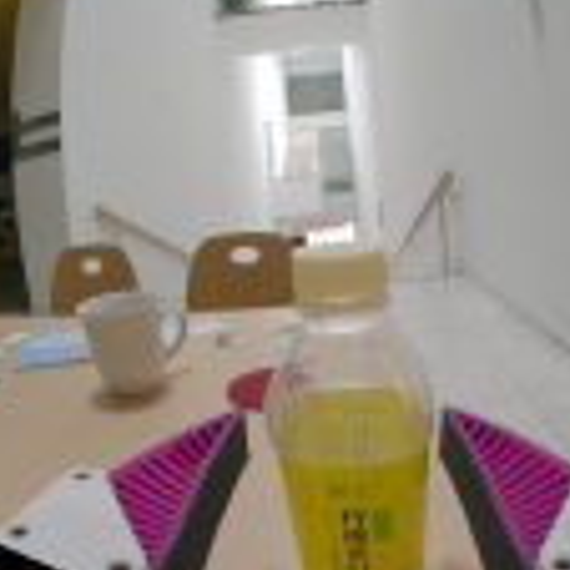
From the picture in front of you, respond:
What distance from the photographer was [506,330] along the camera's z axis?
7.952 feet

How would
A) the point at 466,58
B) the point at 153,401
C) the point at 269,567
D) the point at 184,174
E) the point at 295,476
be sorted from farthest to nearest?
1. the point at 184,174
2. the point at 466,58
3. the point at 153,401
4. the point at 269,567
5. the point at 295,476

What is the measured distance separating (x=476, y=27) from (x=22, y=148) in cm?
401.4

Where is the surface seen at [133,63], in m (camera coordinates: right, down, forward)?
(-1.799, -2.448, 4.351)

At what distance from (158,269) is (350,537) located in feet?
17.209

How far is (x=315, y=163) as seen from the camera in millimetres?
6897

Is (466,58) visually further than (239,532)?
Yes

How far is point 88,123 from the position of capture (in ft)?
12.353

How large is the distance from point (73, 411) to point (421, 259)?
4861mm

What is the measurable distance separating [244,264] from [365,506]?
3.724 feet

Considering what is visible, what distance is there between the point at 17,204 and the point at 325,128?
4.865m

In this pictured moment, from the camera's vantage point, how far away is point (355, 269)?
0.138 metres

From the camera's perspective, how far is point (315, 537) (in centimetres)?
15.1

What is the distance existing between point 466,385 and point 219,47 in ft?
21.765

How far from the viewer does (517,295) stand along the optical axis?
2.648 meters

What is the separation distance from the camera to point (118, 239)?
14.331 feet

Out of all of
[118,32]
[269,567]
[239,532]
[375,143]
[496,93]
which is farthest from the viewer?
[375,143]

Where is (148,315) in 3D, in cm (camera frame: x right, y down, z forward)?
(-13.7, 3.1, 42.8)

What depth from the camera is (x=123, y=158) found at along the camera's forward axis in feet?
14.371

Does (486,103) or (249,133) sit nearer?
(486,103)

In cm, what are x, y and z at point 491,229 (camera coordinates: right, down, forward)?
(150.6, -39.5, 296.9)

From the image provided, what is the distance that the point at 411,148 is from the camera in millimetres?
5019

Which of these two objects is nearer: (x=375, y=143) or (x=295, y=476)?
(x=295, y=476)
